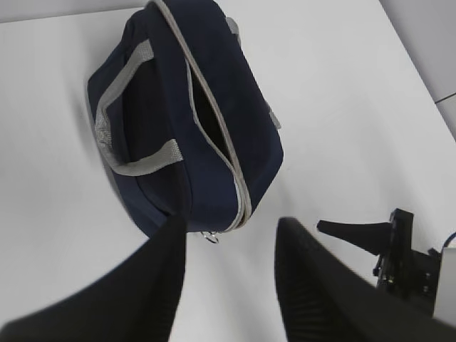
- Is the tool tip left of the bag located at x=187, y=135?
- No
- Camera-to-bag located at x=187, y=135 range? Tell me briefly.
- Roughly 31.8cm.
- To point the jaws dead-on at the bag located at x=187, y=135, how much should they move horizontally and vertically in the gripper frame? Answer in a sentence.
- Move the gripper 4.0cm left and 2.2cm down.
